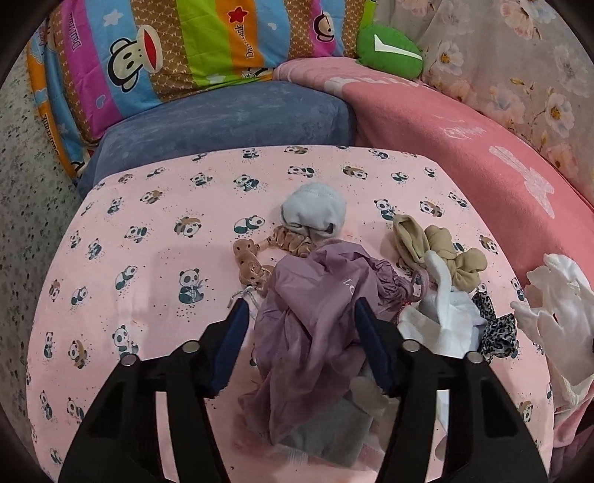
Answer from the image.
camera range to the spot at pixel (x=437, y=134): 38.3 centimetres
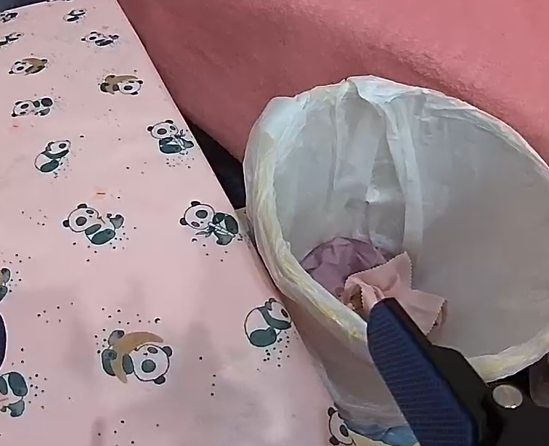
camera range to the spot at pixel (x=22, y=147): 28.0 centimetres
